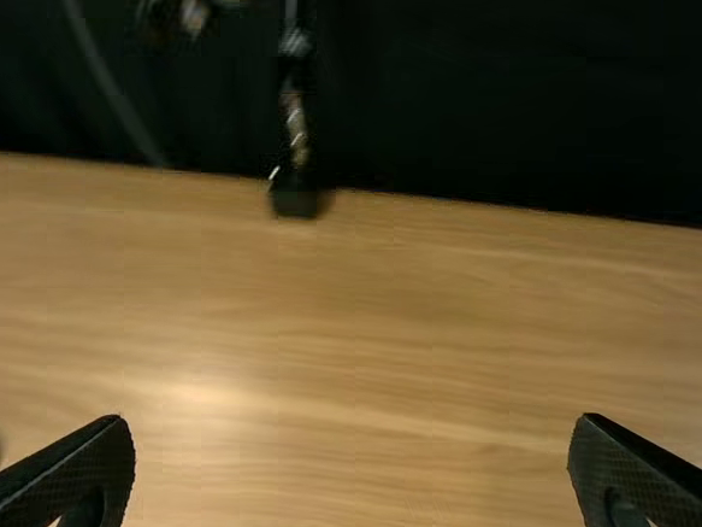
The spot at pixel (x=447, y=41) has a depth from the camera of 47.6 cm.
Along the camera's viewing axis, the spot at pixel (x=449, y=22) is 46.0 cm out.
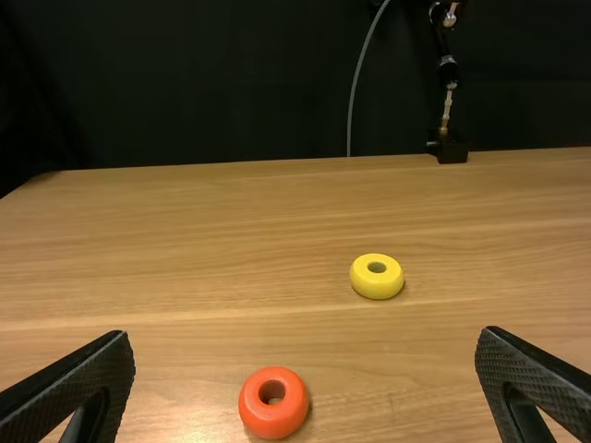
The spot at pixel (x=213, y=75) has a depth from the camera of 63.4 cm.
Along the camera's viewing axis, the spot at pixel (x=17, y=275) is 36.0 cm out.
